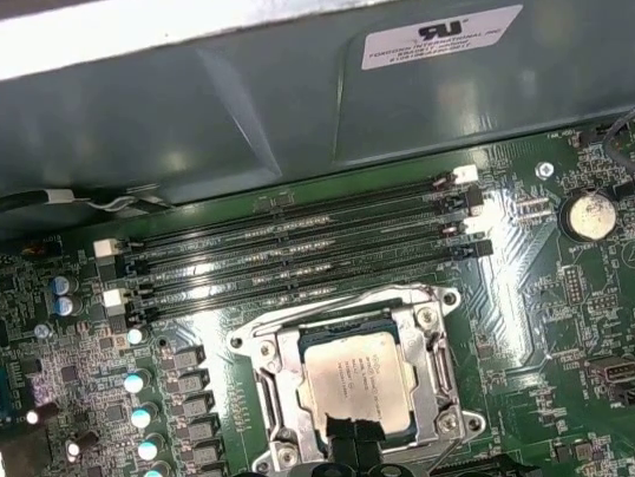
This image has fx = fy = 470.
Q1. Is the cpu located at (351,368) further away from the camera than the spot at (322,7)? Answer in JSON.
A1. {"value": true}

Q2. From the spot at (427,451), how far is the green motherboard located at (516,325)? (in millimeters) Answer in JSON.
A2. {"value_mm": 67}

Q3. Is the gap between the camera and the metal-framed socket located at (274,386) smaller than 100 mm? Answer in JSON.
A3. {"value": false}

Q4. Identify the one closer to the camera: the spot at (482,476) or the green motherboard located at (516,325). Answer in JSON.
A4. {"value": "spot at (482,476)"}

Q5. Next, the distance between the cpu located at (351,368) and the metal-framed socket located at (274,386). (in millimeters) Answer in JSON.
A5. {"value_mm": 34}

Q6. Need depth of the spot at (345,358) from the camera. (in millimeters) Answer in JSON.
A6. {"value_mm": 195}

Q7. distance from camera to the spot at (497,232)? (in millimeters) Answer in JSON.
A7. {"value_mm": 205}

